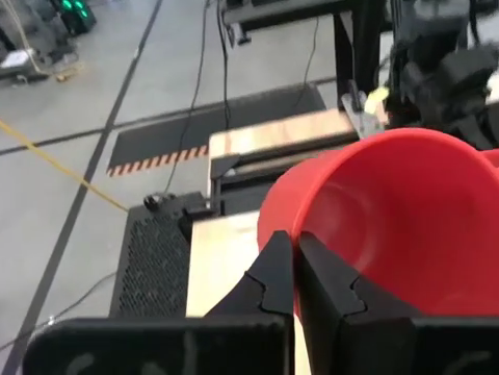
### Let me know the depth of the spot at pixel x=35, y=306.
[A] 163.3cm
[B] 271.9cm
[A] 163.3cm

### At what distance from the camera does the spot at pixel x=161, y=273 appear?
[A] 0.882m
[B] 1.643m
[A] 0.882m

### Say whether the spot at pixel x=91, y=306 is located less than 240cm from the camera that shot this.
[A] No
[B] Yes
[B] Yes

